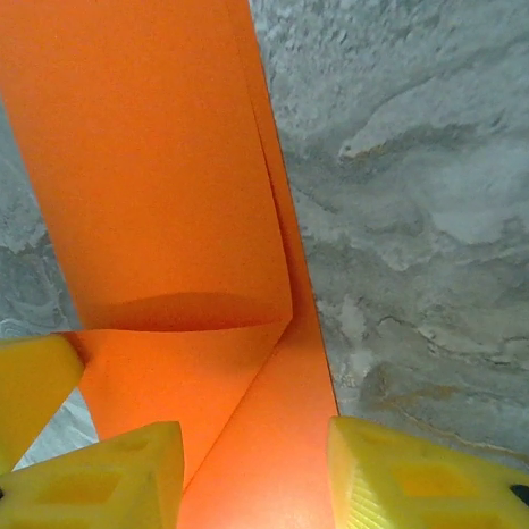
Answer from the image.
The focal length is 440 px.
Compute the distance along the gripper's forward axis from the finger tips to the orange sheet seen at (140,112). 4.4 cm.
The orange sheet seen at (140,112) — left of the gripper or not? Yep.
